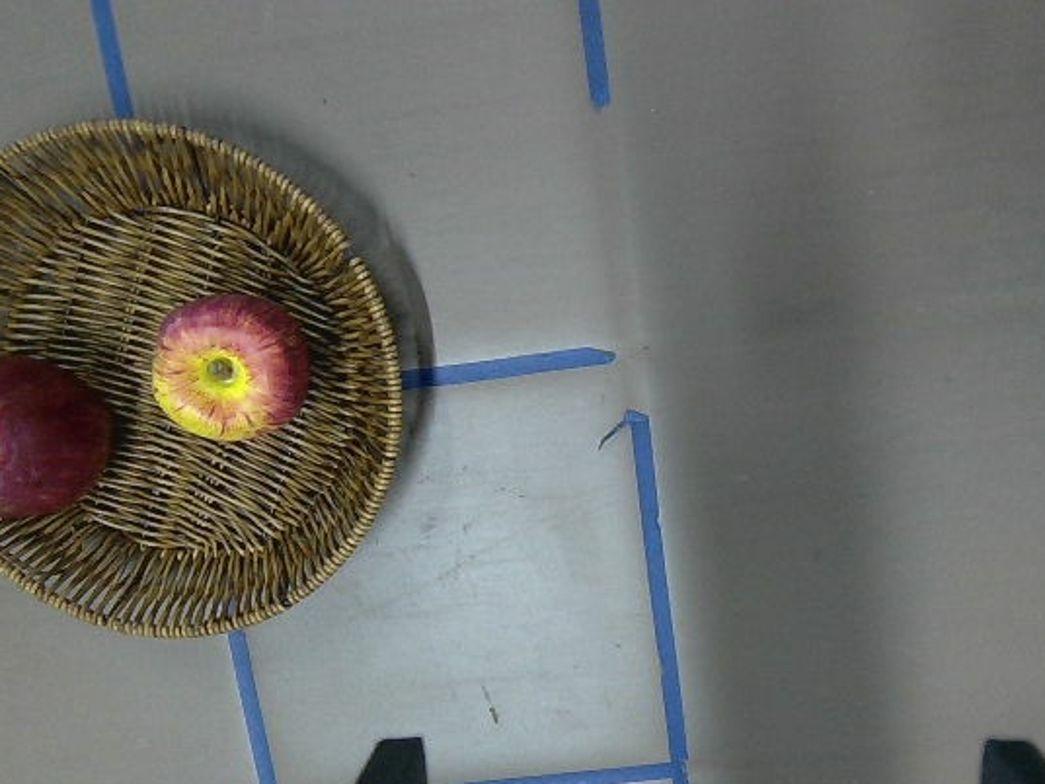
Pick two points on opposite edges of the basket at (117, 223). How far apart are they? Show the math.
Physical size ≈ 25.0 cm
Opposite edges: (191, 131), (191, 634)
Apparent size = 634 - 131 = 503 px
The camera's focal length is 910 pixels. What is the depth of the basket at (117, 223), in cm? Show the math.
Distance = focal length · physical size / apparent size = 910 · 25.0 / 503 = 45.2 cm
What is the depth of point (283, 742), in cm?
52.9
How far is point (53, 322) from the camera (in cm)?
47.5
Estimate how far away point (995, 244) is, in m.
0.457
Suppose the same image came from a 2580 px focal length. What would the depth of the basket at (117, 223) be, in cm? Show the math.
Distance = focal length · physical size / apparent size = 2580 · 25.0 / 503 = 128.2 cm
